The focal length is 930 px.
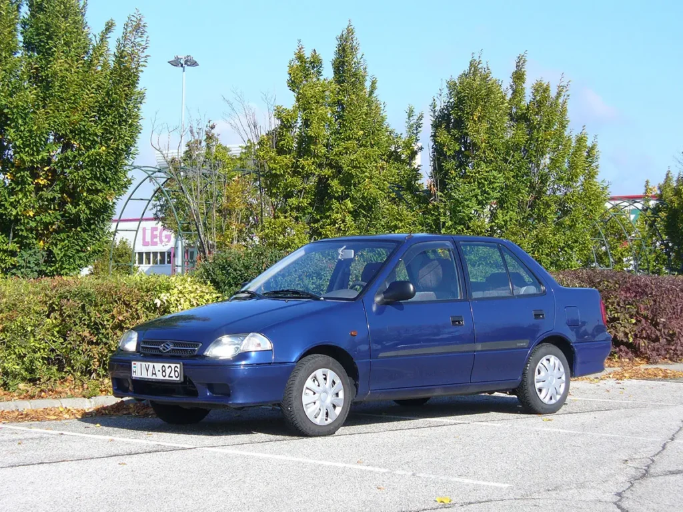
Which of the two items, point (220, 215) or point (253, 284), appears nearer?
point (253, 284)

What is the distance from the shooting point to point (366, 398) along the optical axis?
8055 millimetres

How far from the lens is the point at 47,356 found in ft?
33.1

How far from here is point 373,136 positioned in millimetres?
21734

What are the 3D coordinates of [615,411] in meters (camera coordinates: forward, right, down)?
(9.81, 2.88, 1.64)

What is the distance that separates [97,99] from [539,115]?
1080cm

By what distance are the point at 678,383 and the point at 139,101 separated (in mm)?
9986

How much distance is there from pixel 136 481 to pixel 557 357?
5007 mm

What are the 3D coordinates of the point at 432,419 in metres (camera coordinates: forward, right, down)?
(9.05, 0.88, 1.59)

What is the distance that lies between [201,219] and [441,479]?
19.5 metres

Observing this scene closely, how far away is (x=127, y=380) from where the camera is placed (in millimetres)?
7961

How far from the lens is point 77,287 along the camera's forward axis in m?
10.2

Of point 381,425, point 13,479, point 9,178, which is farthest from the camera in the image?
point 9,178

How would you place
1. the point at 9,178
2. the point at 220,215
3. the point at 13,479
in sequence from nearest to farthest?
1. the point at 13,479
2. the point at 9,178
3. the point at 220,215

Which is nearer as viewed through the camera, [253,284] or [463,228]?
[253,284]

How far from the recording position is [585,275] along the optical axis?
597 inches

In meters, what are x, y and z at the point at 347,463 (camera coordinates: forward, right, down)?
(6.68, 0.04, 1.48)

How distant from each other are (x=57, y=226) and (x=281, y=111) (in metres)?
5.60

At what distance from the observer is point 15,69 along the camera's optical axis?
15047mm

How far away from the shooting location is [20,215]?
14.9m

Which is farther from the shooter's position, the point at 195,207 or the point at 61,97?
the point at 195,207

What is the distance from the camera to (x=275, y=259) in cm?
1255

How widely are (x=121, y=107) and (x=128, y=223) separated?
58.5m
